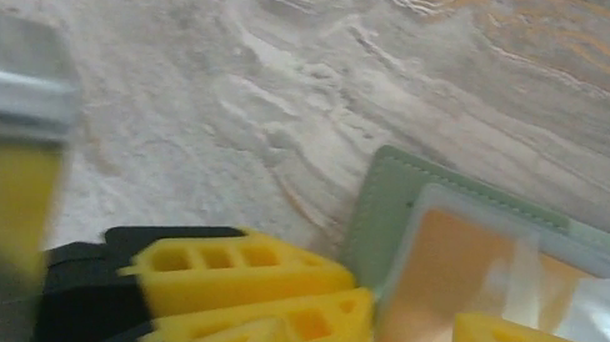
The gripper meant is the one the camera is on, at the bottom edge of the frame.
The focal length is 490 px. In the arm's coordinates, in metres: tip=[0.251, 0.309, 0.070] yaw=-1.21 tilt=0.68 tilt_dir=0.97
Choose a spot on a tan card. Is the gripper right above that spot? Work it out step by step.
Tan card: at (463, 254)
Where the gripper would land: (438, 295)
Error right in the picture ≈ 0.006 m
Error up in the picture ≈ 0.011 m
Picture right, in the arm's axes = (cos(yaw), sin(yaw)) = (cos(-1.21), sin(-1.21)) = (0.353, -0.936)
Picture up, in the arm's axes = (-sin(yaw), cos(yaw)) = (0.936, 0.353)
Move = error right * picture right + error up * picture up = 0.006 * (0.353, -0.936) + 0.011 * (0.936, 0.353) = (0.012, -0.002) m
New position = tip + move = (0.251, 0.309) + (0.012, -0.002) = (0.263, 0.307) m
Length of the move = sqrt(0.012^2 + (-0.002)^2) = 0.012 m
Lined up (within 0.02 m)? 0.012 < 0.02, so yes
